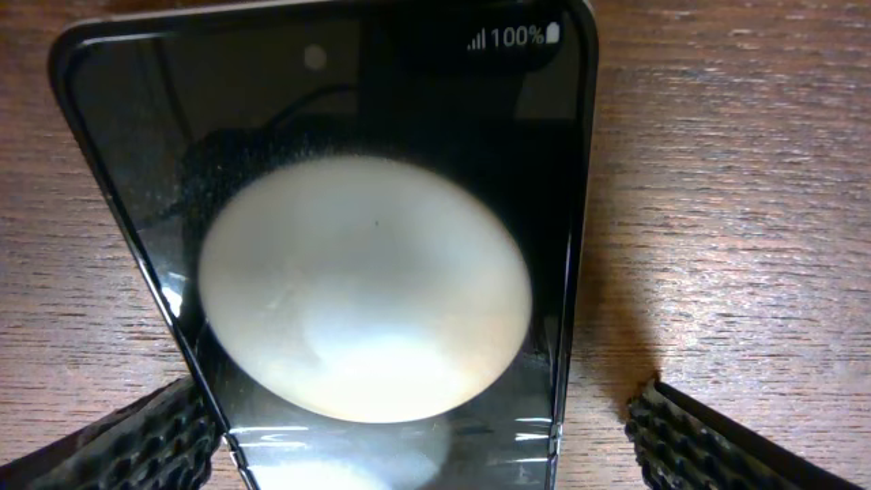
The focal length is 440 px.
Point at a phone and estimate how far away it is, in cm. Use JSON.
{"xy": [212, 95], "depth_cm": 5.8}
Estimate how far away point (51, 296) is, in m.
0.09
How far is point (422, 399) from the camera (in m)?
0.08
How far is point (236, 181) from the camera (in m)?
0.06
